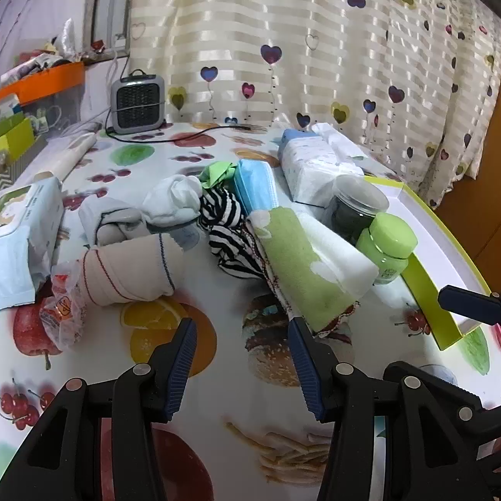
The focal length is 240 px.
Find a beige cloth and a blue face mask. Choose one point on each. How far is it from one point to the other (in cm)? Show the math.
Beige cloth: pixel (144, 268), depth ~ 15.0 cm
Blue face mask: pixel (255, 185), depth ~ 22.9 cm
Difference in the image plane ~ 11.4 cm
Depth difference = 22.9 - 15.0 = 7.9 cm
Total distance = sqrt(difference in the image plane**2 + depth difference**2) = sqrt(11.4**2 + 7.9**2) = 13.9 cm
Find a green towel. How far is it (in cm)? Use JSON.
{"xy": [319, 300], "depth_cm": 15.7}
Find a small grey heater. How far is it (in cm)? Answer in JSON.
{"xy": [137, 96], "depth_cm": 37.2}
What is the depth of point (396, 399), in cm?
6.0
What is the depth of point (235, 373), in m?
0.152
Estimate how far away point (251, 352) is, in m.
0.164
